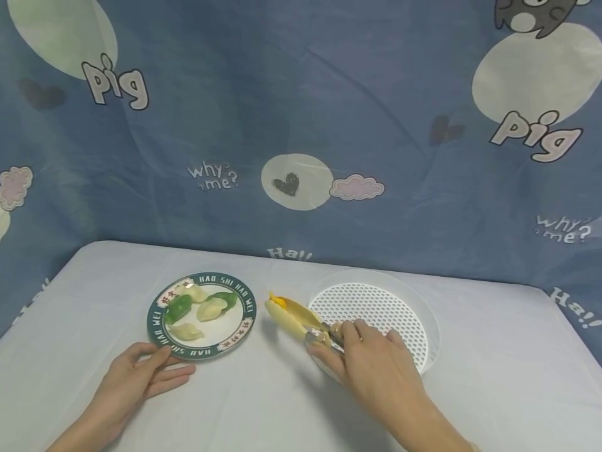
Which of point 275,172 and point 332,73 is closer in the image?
point 332,73

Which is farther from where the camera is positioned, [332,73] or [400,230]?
[400,230]

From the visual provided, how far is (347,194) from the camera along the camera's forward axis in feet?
1.755

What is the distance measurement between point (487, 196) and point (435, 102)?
212 mm

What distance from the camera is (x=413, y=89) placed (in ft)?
1.397

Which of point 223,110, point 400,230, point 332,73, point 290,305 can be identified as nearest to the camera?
point 332,73

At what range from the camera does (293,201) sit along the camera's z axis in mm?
553

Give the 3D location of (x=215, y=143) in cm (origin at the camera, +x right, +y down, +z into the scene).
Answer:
(-13.7, -14.7, 48.3)

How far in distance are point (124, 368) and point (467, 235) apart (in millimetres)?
621

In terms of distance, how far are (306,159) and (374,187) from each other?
131 millimetres

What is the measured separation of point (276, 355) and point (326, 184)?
32.3 centimetres

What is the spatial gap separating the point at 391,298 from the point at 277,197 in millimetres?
312

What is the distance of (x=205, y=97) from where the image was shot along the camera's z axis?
0.427 meters

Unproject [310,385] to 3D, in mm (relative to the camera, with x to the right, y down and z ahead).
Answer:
(13, 268, 460)

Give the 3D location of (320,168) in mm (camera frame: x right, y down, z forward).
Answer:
(32, -105, 498)

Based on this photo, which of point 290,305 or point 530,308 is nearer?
point 290,305

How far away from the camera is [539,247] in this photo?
1.836 feet

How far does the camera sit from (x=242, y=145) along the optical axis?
1.577 feet

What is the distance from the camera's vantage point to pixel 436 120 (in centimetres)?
46.2

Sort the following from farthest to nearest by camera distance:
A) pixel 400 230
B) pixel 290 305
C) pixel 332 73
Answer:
pixel 400 230 → pixel 290 305 → pixel 332 73

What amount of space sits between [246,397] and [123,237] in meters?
0.462

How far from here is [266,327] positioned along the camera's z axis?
0.525 m

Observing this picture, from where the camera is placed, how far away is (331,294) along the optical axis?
59.0 cm
